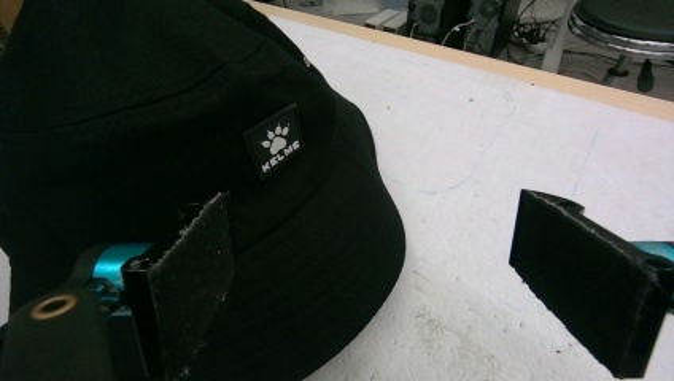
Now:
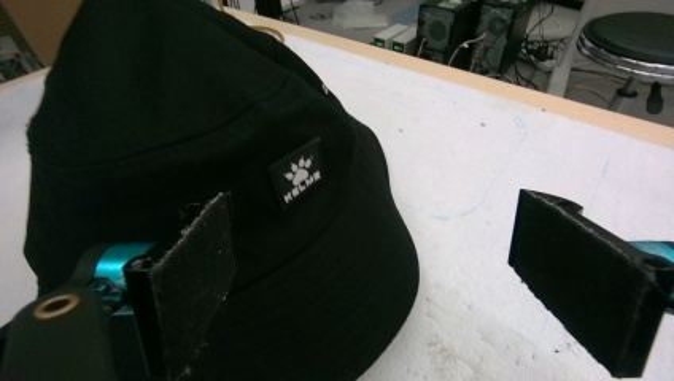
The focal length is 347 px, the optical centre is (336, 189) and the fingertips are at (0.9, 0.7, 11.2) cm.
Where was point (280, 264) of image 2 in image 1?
[260, 236]
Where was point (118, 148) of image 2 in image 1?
[79, 111]
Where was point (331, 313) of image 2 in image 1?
[314, 285]
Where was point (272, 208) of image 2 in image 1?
[250, 178]
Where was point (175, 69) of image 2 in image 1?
[139, 29]
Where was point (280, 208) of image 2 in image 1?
[258, 178]
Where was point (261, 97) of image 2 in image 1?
[232, 60]
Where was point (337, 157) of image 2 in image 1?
[317, 127]
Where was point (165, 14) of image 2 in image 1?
out of view
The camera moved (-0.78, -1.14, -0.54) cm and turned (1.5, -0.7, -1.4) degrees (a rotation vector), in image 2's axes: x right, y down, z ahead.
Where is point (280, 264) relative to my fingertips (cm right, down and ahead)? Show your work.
Match in image 1: (260, 236)
Lens distortion: small
Without the rotation = (260, 236) rotated by (-1.5, 0.7, 1.4) degrees = (263, 243)
Disparity in y = 243 − 264 = -21 px
Pixels from centre = 243 − 189 = 54 px
Depth = (focal length × move down − pixels from centre × move ahead) ÷ disparity = (347 × (-1.14) − 54 × (-0.54)) ÷ (-21) = (-395.58 − (-29.16)) ÷ (-21) = -366.42 ÷ (-21) = 17.4 cm
Right of the camera = (x − centre x) × depth ÷ focal length = (280 − 336) × 17.4 ÷ 347 = -2.8 cm
Down from the camera = (y − centre y) × depth ÷ focal length = (264 − 189) × 17.4 ÷ 347 = 3.8 cm
From the fingertips = (right, down, depth) − fingertips = (-2.8, 3.8, 17.4) − (0.9, 0.7, 11.2) = (-3.7, 3.1, 6.2) cm
Is that point where the fingertips would close? no
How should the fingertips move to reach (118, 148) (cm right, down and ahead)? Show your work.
Match in image 1: (79, 111)
Lens distortion: small
Without the rotation = (79, 111) rotated by (-1.5, 0.7, 1.4) degrees = (89, 115)
Disparity in y = 115 − 148 = -33 px
Pixels from centre = 115 − 189 = -74 px
Depth = (focal length × move down − pixels from centre × move ahead) ÷ disparity = (347 × (-1.14) − (-74) × (-0.54)) ÷ (-33) = (-395.58 − 39.96) ÷ (-33) = -435.54 ÷ (-33) = 13.2 cm
Right of the camera = (x − centre x) × depth ÷ focal length = (118 − 336) × 13.2 ÷ 347 = -8.3 cm
Down from the camera = (y − centre y) × depth ÷ focal length = (148 − 189) × 13.2 ÷ 347 = -1.6 cm
From the fingertips = (right, down, depth) − fingertips = (-8.3, -1.6, 13.2) − (0.9, 0.7, 11.2) = (-9.2, -2.3, 2.0) cm
Is that point where the fingertips would close? no
